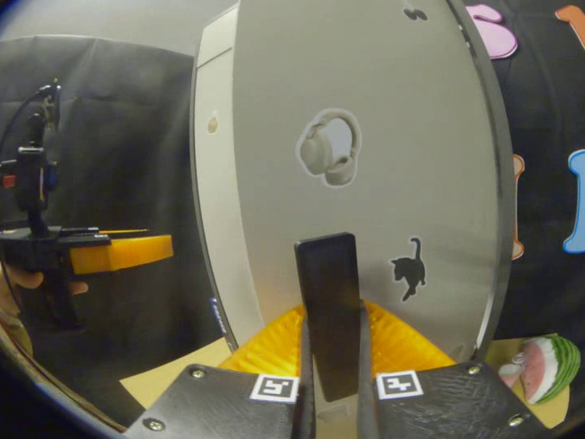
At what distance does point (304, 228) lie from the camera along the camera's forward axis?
13.5 cm

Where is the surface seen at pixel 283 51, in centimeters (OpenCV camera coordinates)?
(-0.9, -10.3, 11.4)

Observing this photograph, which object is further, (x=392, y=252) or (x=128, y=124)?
(x=128, y=124)

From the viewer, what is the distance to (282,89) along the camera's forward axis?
119mm

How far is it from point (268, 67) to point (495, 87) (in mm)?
220

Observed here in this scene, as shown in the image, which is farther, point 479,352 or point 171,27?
point 171,27

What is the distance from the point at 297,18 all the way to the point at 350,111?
3.05 inches

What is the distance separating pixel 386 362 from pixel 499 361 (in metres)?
0.66

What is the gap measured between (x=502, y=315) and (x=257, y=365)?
70.1 centimetres

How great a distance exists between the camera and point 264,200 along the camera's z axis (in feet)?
0.41

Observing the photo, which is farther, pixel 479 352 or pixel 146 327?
pixel 146 327

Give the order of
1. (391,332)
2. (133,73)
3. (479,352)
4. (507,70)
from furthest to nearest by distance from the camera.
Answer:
1. (133,73)
2. (507,70)
3. (479,352)
4. (391,332)

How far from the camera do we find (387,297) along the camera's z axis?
0.521 ft

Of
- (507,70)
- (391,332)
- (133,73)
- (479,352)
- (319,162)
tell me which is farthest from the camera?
(133,73)

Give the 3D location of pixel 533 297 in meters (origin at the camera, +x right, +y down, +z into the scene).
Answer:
(0.573, 0.241, 0.404)

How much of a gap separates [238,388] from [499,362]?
2.296ft

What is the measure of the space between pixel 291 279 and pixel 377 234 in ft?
0.19

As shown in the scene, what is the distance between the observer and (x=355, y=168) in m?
0.14

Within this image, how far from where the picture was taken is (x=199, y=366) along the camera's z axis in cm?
7.7

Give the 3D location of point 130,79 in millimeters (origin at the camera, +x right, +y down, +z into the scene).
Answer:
(-382, -332, 415)

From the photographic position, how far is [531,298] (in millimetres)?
408

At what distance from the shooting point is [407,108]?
0.14 m

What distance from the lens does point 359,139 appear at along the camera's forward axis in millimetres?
136
